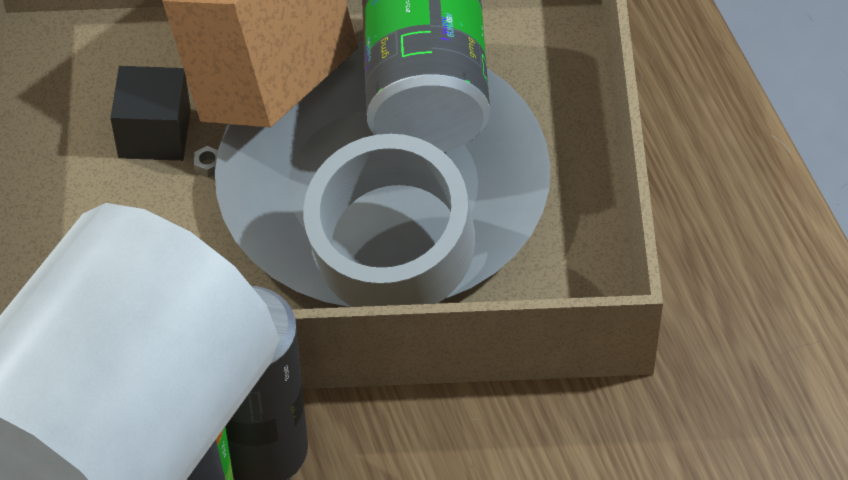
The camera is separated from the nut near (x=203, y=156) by 1.45 m.
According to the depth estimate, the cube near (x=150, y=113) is 1.42 m from the camera.
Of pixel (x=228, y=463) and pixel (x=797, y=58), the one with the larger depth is pixel (x=797, y=58).
